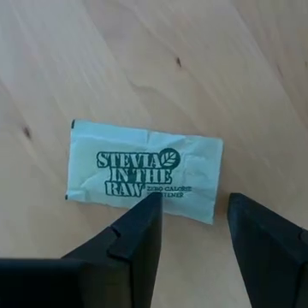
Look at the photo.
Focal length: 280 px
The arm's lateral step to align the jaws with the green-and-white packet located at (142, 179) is 2 cm left.
